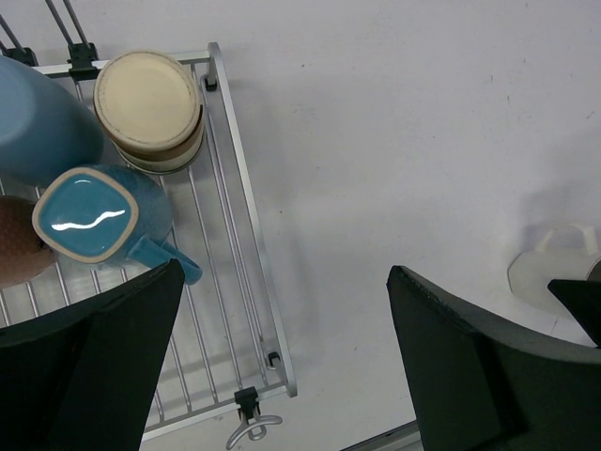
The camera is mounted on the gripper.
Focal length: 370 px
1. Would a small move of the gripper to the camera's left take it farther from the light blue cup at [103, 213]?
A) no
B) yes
A
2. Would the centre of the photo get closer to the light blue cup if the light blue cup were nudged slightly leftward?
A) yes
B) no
B
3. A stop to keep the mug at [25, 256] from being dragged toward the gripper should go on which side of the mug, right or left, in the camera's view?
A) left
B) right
B
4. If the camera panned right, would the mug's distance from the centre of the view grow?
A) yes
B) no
A
